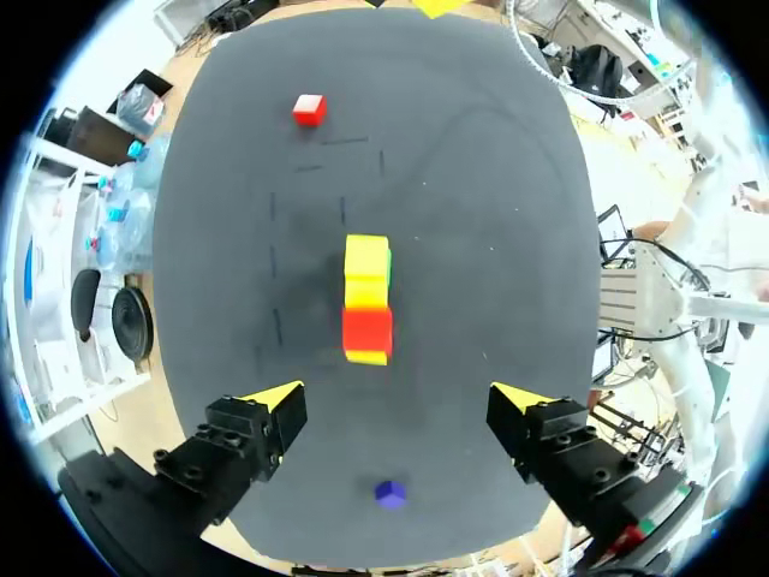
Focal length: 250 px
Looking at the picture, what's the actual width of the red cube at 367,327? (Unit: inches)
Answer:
1.2in
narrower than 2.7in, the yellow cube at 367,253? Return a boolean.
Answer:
True
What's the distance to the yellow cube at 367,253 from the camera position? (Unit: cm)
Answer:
18.2cm
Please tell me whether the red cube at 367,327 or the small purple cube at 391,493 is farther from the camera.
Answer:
The small purple cube
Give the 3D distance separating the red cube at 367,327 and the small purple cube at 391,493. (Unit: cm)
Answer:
27.1cm
